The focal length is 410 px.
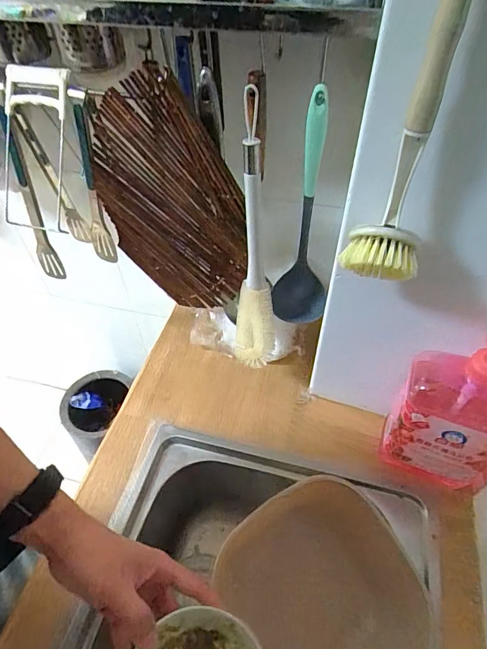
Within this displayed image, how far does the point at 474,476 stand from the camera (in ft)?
1.829

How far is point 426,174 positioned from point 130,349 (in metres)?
1.131

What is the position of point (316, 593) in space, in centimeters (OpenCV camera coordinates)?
(9.4, 34.6, 53.0)

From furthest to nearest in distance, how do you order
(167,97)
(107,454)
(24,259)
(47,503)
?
(24,259) > (107,454) > (167,97) > (47,503)

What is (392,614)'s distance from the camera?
52.2 centimetres

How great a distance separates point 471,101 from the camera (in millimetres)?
309

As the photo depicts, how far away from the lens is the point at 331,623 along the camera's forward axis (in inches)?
20.38

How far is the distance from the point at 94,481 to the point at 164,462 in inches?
4.12

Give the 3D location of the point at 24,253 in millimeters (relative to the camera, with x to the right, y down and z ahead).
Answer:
(-578, -187, 1087)

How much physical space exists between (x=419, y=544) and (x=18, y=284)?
116.2 cm

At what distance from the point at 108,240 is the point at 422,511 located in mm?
579

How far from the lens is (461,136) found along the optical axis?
33.2 cm

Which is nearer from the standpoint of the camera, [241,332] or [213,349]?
[241,332]

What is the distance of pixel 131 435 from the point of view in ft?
2.184

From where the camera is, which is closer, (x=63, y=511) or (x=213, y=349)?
(x=63, y=511)

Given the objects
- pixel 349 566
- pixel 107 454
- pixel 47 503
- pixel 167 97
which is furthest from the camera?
pixel 107 454

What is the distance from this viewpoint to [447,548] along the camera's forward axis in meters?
0.552

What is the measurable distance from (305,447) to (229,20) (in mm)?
554

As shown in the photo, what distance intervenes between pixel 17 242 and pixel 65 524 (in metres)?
0.888

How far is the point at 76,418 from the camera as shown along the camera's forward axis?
3.961 ft

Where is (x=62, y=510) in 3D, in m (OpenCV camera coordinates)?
(-0.167, 0.172, 0.381)

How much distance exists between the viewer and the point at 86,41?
0.462 meters

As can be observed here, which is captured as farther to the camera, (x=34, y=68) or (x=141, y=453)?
(x=141, y=453)
